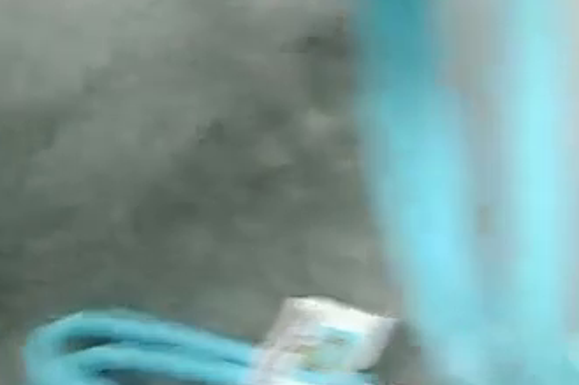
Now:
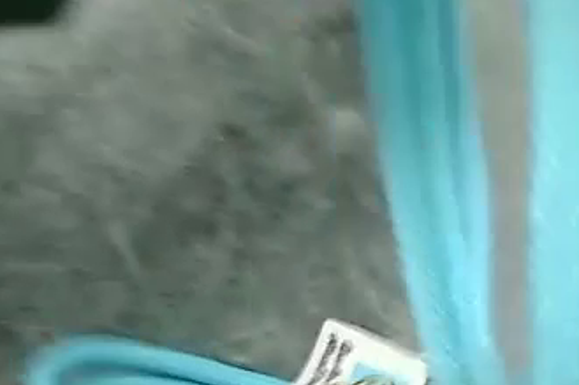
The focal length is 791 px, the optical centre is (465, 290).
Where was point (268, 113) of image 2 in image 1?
[248, 113]
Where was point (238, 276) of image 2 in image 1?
[219, 255]
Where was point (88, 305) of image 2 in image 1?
[83, 278]
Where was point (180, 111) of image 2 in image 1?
[170, 110]
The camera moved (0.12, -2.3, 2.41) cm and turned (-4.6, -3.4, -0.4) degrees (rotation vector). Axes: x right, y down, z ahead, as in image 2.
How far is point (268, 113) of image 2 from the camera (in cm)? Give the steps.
In image 1: (248, 113)
Lens distortion: small
With the camera's turn undone = (248, 113) rotated by (4.6, 3.4, 0.4) degrees = (295, 47)
Parallax in y = 47 - 113 = -66 px
Pixels from centre = 47 - 290 = -243 px
Depth = (focal length · move down - pixels from centre · move ahead) / parallax = (791 · (-2.3) - (-243) · 2.41) / (-66) = (-1819.3 - (-585.63)) / (-66) = -1233.67 / (-66) = 18.7 cm
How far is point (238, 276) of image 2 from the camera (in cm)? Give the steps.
In image 1: (219, 255)
Lens distortion: small
With the camera's turn undone = (219, 255) rotated by (4.6, 3.4, 0.4) degrees = (269, 191)
Parallax in y = 191 - 276 = -85 px
Pixels from centre = 191 - 290 = -99 px
Depth = (focal length · move down - pixels from centre · move ahead) / parallax = (791 · (-2.3) - (-99) · 2.41) / (-85) = (-1819.3 - (-238.59)) / (-85) = -1580.71 / (-85) = 18.6 cm
